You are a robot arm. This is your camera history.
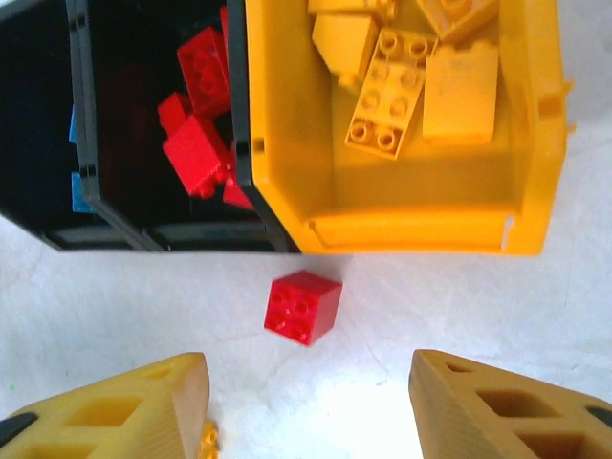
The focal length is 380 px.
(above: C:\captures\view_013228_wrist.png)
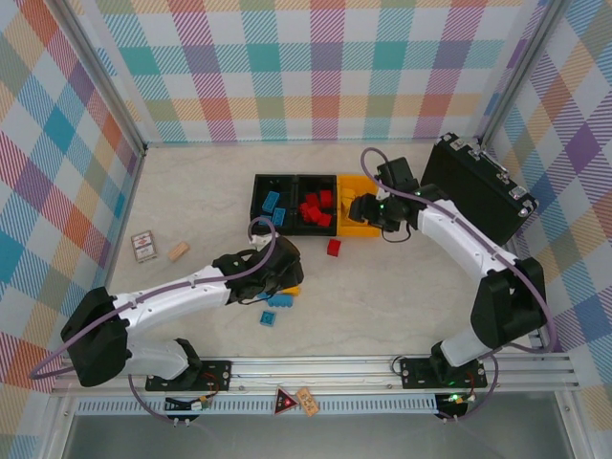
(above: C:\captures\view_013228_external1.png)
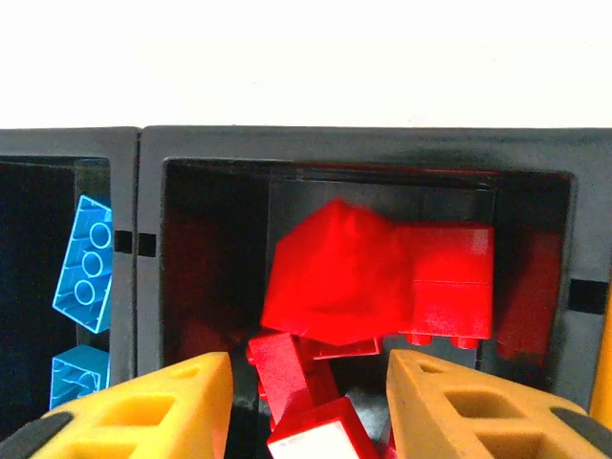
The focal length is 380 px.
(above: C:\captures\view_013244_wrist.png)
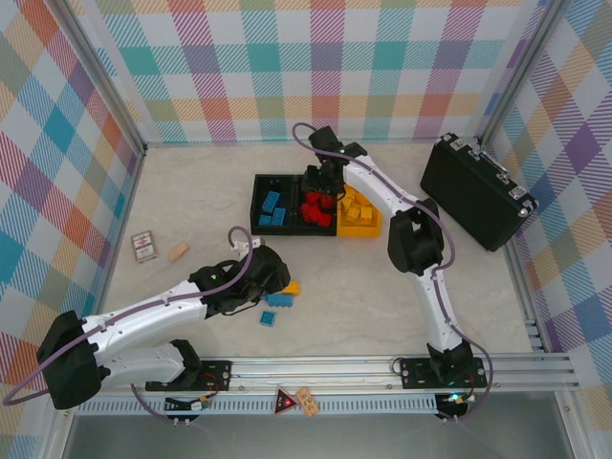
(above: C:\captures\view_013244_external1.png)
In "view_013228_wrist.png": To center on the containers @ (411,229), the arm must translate right.
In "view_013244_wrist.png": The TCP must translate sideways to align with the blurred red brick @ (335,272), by 1.0 centimetres right.
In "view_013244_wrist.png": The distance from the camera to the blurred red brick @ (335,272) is 13.6 centimetres.
